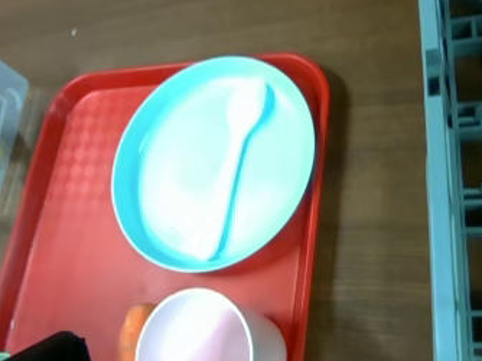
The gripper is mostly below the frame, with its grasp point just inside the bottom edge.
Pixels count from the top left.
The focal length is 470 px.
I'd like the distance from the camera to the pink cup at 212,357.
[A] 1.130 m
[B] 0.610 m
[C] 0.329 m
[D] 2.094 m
C
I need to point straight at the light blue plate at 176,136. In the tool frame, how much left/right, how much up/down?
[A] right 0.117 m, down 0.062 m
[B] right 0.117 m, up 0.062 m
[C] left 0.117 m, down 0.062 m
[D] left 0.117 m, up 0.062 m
C
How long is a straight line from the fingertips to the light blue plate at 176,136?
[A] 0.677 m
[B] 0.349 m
B
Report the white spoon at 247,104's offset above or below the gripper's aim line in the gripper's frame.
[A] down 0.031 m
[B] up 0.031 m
A
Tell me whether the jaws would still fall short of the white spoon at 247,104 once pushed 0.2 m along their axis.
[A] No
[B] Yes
B
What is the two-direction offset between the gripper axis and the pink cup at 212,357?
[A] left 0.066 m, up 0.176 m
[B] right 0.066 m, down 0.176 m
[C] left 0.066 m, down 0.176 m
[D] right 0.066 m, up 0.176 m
C
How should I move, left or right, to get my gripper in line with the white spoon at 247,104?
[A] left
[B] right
A
